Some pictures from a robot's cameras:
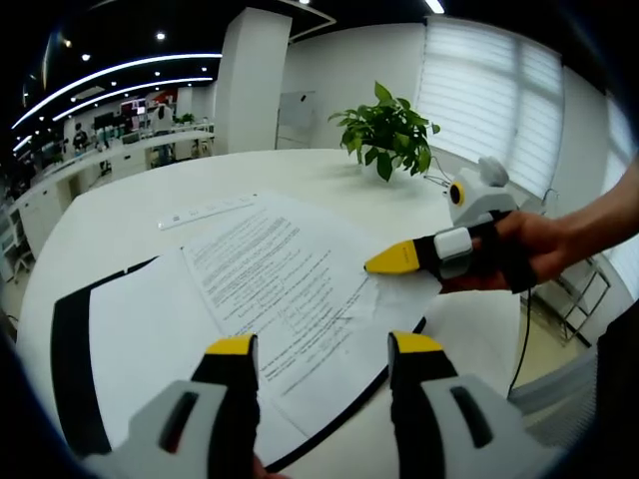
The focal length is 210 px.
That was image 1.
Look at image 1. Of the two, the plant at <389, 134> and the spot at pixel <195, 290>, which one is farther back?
the plant at <389, 134>
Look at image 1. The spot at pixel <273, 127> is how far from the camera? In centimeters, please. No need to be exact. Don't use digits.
two hundred sixty-eight centimetres
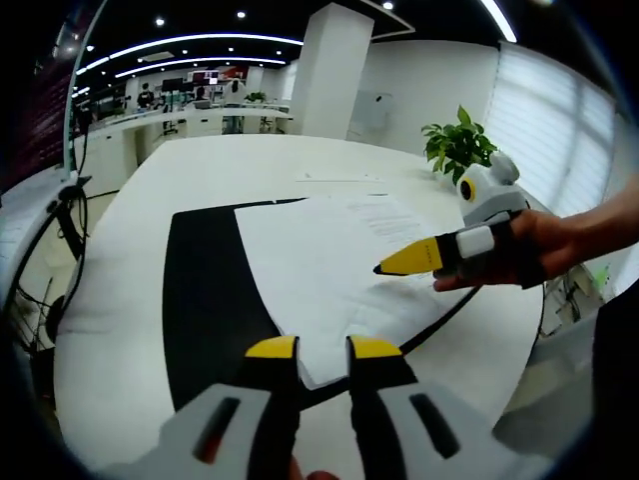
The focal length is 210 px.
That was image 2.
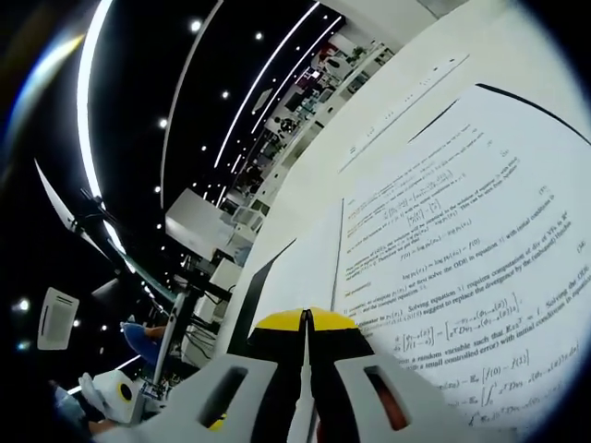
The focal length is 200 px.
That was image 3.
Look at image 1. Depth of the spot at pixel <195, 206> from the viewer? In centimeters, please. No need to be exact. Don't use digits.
forty-one centimetres
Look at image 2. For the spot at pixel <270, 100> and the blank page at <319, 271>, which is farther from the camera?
the spot at pixel <270, 100>
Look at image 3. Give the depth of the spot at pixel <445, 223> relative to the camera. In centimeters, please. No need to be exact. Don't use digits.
nine centimetres
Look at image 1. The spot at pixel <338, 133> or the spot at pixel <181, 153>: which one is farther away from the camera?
the spot at pixel <181, 153>
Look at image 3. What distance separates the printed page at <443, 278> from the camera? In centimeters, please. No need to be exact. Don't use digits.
eight centimetres
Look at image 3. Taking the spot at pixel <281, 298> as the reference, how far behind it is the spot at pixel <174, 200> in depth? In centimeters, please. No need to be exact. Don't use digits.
three hundred ninety-five centimetres
